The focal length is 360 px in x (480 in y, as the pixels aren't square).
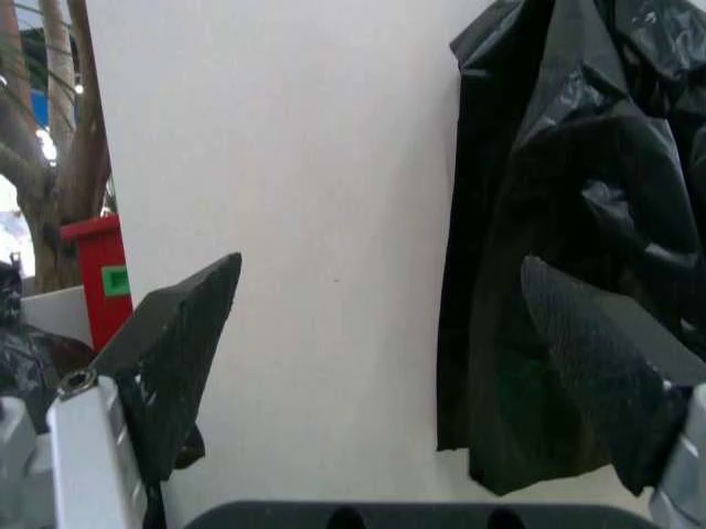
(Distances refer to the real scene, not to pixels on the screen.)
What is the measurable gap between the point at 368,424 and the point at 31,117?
0.894 m

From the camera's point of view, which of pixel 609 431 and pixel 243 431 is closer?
pixel 609 431

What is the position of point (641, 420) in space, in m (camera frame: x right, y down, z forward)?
(0.058, 0.023, 0.071)

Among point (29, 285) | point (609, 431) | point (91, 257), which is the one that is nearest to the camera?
point (609, 431)

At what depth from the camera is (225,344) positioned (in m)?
0.477

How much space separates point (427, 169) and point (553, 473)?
326mm

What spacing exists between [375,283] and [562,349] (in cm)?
37.2

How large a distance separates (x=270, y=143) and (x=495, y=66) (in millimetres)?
264

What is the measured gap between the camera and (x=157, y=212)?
0.454m

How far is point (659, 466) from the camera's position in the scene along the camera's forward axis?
0.231 feet

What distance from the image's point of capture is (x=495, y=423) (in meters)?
0.435

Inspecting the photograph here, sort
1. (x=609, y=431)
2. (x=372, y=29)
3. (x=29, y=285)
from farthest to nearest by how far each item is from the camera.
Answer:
(x=29, y=285)
(x=372, y=29)
(x=609, y=431)

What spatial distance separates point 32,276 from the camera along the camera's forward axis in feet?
2.505

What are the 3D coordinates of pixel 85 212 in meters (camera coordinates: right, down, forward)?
(-0.597, -0.097, 0.799)

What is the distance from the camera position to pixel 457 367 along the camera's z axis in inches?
17.89

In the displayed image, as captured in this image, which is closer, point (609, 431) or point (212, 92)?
point (609, 431)

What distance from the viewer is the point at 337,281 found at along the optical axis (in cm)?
46.9

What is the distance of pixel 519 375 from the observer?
41.7 centimetres

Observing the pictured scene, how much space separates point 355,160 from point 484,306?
0.203 metres

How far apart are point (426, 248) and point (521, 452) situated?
0.221 m

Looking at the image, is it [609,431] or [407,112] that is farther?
[407,112]

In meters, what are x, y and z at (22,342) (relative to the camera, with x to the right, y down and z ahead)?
(-0.360, 0.060, 0.390)

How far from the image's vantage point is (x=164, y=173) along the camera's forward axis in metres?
0.448
